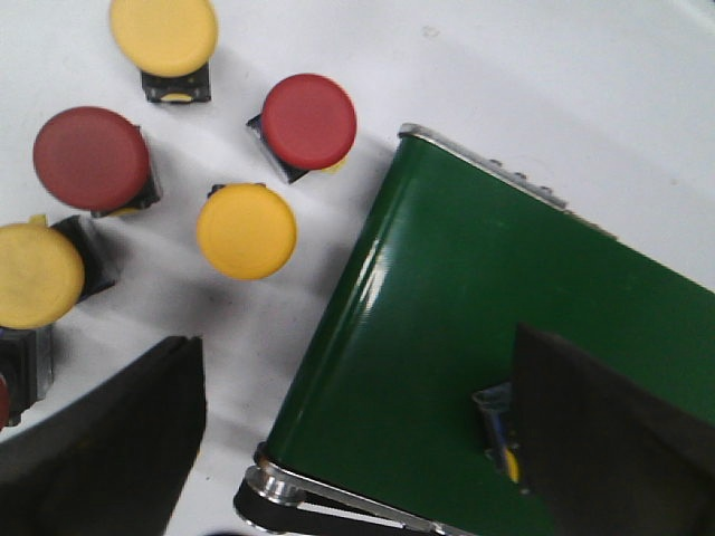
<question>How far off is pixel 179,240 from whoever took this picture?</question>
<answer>0.28 metres.</answer>
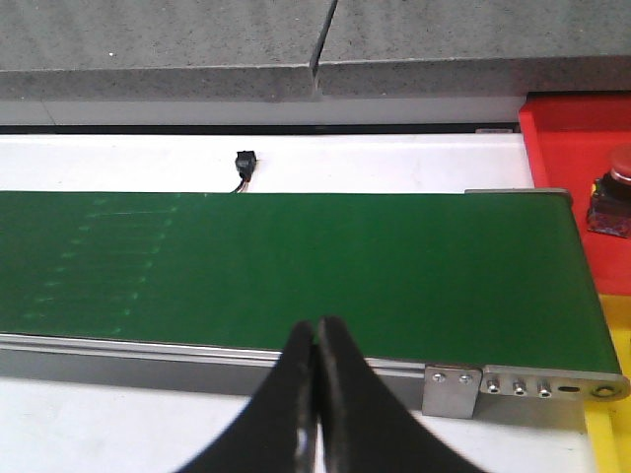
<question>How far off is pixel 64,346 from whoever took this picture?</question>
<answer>0.34 metres.</answer>
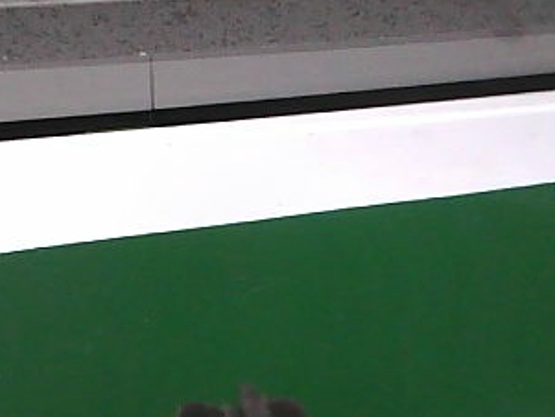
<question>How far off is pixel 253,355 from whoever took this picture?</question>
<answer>0.37 metres.</answer>
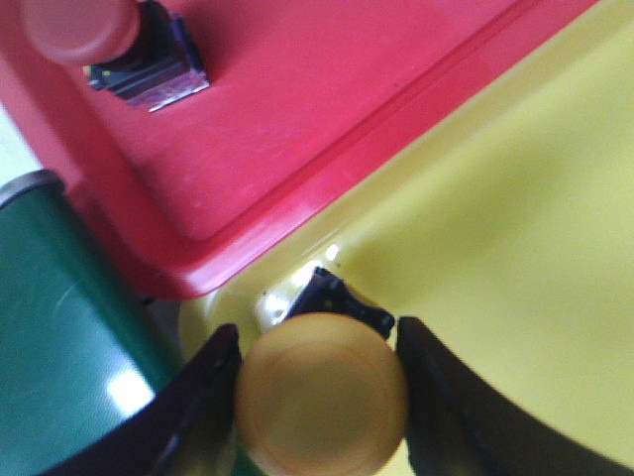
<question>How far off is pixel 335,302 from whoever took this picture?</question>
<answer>0.13 metres.</answer>
